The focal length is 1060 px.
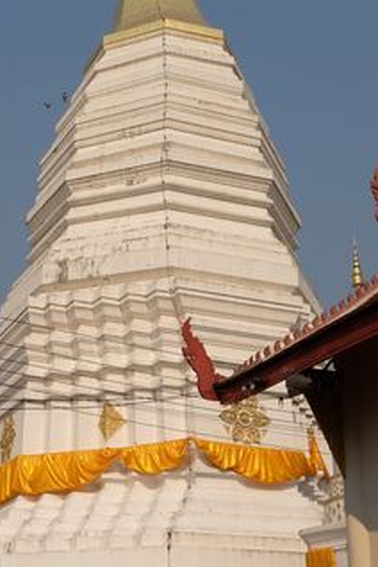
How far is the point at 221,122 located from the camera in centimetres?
2391

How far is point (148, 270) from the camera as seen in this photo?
67.9ft

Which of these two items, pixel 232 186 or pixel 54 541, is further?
pixel 232 186

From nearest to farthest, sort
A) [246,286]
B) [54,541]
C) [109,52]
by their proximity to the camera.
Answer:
[54,541] → [246,286] → [109,52]

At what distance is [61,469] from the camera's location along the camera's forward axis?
19.3 m

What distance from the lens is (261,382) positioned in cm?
734

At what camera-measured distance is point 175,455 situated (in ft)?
60.8

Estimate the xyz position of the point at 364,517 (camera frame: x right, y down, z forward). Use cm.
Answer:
(119, 159, 728)

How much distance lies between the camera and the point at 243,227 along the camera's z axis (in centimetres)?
2261

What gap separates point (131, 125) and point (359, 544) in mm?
17257

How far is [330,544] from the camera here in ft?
54.8

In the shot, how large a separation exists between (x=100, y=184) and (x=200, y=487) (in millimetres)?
7541

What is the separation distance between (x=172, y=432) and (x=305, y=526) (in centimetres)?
285

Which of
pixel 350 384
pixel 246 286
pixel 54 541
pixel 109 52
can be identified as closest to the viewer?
pixel 350 384

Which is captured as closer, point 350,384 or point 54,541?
point 350,384

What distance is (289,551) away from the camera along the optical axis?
17.7 metres

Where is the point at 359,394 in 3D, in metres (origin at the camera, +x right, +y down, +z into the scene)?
(1.21, 0.79, 7.57)

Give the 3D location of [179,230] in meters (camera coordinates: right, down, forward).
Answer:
(-0.20, -1.07, 21.36)

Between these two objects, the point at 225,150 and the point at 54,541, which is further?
the point at 225,150

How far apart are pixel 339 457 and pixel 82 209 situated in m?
15.8

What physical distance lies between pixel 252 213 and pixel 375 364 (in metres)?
15.6

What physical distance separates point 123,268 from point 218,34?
26.5ft

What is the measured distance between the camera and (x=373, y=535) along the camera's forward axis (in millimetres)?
7182
